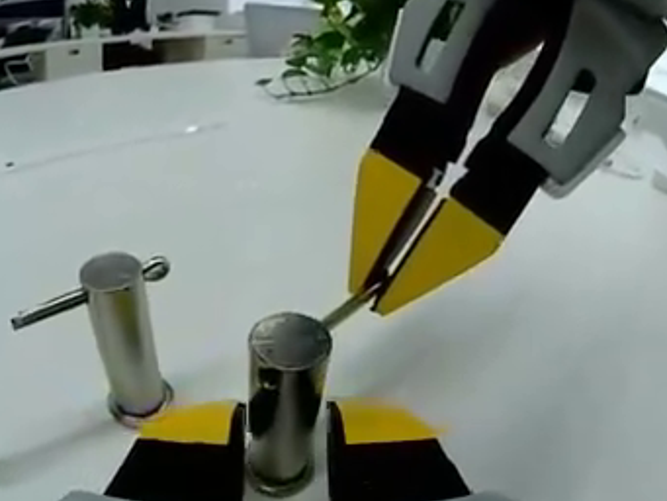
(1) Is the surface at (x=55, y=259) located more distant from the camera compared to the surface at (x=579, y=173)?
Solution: Yes
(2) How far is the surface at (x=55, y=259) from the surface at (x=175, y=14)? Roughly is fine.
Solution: 3.88 metres
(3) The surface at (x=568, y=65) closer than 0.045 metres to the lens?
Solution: No
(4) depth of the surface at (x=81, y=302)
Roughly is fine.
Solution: 0.10 metres
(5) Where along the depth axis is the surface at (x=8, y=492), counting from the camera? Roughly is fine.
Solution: 0.09 metres
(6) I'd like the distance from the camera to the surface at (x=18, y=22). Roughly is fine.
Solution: 3.08 metres
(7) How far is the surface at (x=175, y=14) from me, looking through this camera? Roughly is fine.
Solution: 3.16 metres
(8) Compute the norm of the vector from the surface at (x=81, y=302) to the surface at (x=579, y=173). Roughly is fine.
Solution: 0.14 metres
